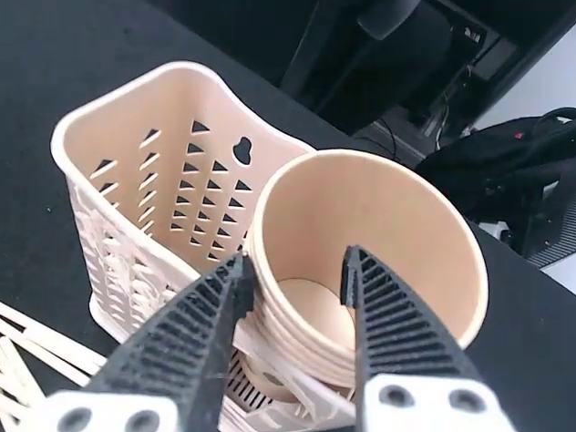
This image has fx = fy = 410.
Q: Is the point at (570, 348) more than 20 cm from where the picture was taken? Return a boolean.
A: true
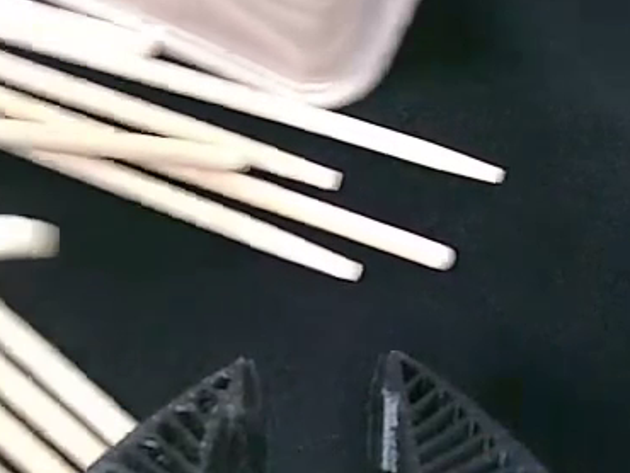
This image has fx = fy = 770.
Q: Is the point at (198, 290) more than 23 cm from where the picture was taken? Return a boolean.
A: false
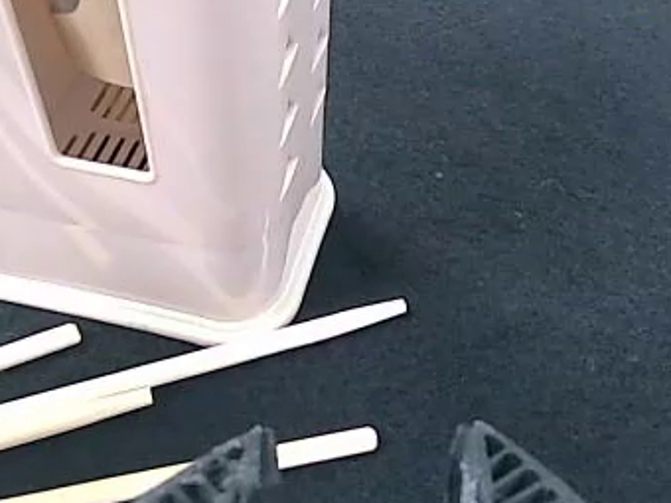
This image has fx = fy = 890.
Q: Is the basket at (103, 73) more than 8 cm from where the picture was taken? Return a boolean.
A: true
